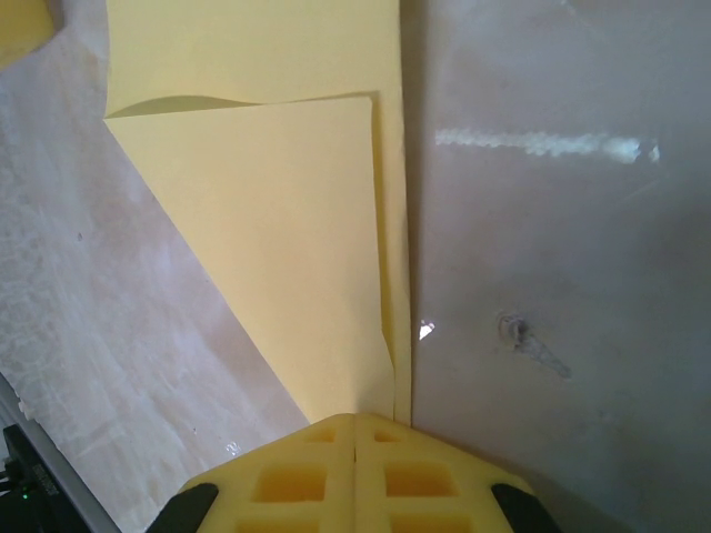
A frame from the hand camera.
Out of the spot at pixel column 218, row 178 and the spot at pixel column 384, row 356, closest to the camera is the spot at pixel column 384, row 356.
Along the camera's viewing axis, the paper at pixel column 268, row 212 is 0.09 metres out.
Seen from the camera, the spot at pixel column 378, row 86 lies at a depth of 0.07 metres.
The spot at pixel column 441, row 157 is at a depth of 0.07 metres.
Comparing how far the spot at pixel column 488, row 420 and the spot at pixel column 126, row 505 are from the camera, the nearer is the spot at pixel column 488, row 420.
